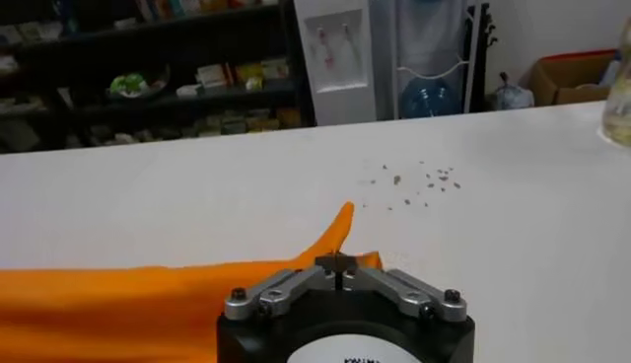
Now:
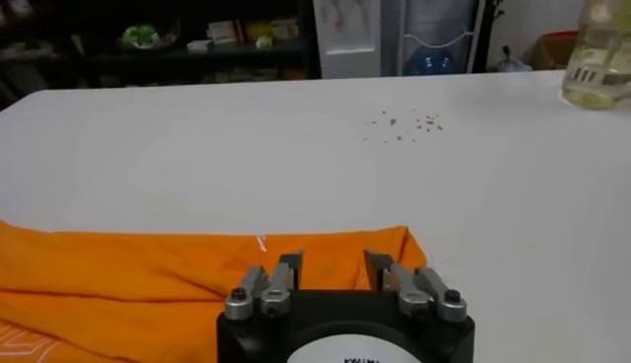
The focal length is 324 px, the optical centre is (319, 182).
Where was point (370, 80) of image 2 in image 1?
[368, 125]
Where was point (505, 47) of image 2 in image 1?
[502, 74]
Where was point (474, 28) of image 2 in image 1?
[469, 56]
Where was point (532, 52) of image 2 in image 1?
[530, 76]
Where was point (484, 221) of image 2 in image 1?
[547, 335]
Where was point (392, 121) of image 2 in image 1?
[396, 179]
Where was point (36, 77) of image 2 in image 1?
[27, 129]
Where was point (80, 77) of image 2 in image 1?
[70, 128]
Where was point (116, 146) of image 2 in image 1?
[61, 224]
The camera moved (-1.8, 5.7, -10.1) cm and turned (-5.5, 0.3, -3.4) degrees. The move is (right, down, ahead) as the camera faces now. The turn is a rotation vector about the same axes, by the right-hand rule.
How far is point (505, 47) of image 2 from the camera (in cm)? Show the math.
Match in image 1: (502, 74)
Lens distortion: small
Corrected for the turn = (502, 74) rotated by (5.5, -0.3, 3.4) degrees = (514, 50)
Parallax in x = 514 - 505 = 9 px, too small to triangulate
Depth by eye ≈ 160.3 cm
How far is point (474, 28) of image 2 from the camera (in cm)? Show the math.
Match in image 1: (469, 56)
Lens distortion: small
Corrected for the turn = (469, 56) rotated by (5.5, -0.3, 3.4) degrees = (482, 29)
Parallax in x = 482 - 474 = 8 px, too small to triangulate
Depth by eye ≈ 148.2 cm
